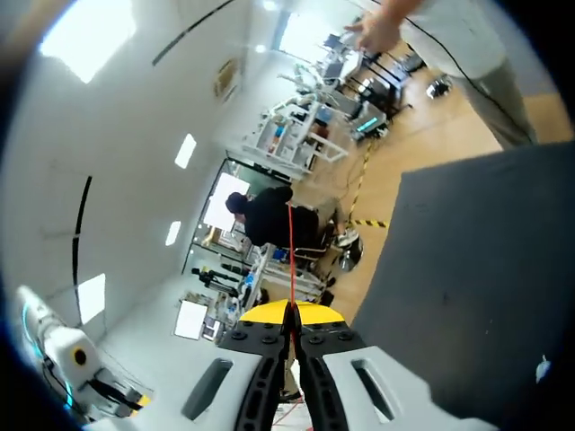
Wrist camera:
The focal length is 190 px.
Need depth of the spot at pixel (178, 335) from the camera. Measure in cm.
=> roughly 183.7 centimeters
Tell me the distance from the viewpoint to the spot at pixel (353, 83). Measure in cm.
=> roughly 337.2 centimeters
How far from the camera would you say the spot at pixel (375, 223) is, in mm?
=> roughly 1607 millimeters
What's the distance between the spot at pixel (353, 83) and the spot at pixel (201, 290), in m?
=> roughly 6.804 meters
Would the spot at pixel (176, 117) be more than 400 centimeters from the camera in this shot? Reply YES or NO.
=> NO
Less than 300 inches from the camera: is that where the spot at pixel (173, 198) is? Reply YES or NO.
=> YES
